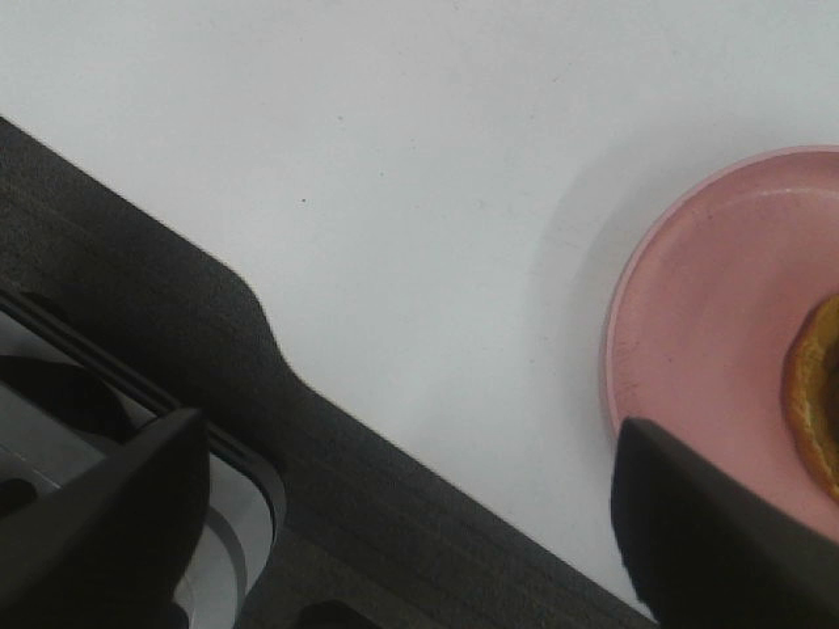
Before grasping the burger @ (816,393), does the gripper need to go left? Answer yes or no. no
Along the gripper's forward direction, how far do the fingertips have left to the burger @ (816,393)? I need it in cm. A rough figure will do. 15 cm more.
